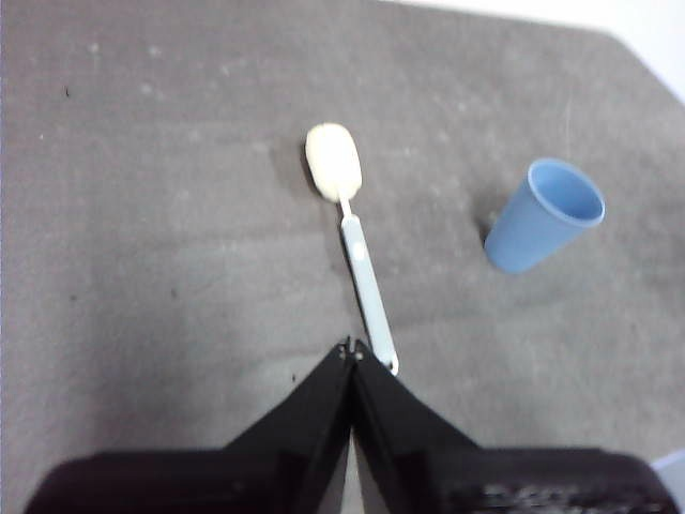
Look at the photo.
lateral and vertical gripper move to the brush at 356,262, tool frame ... Right 0.006 meters and down 0.098 meters.
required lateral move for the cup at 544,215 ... Right.
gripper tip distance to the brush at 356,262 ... 0.340 meters.
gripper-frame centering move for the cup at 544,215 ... Right 0.181 meters and down 0.051 meters.
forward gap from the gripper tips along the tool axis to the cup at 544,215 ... 0.326 meters.
